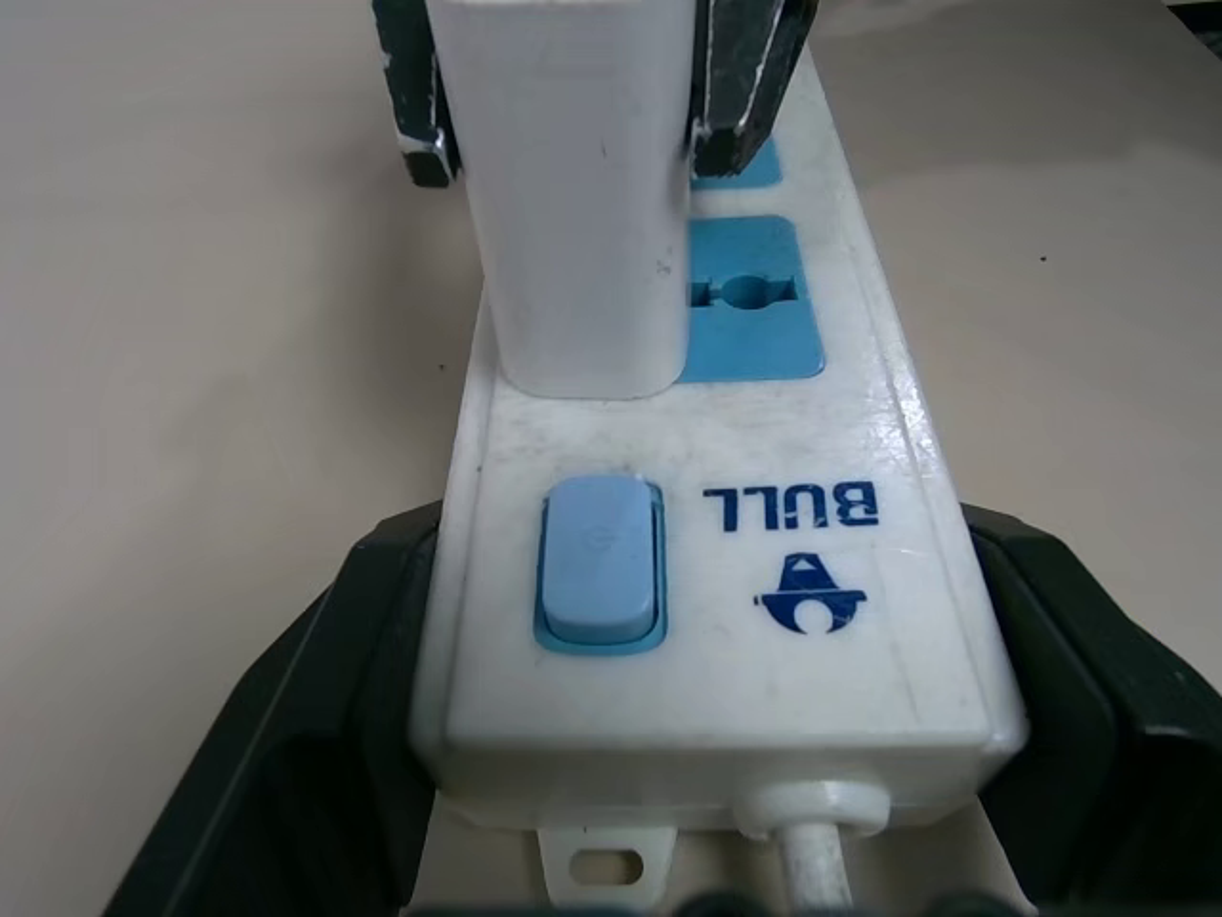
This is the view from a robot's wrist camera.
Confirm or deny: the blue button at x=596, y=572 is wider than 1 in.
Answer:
No.
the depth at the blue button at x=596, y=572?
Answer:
7.2 cm.
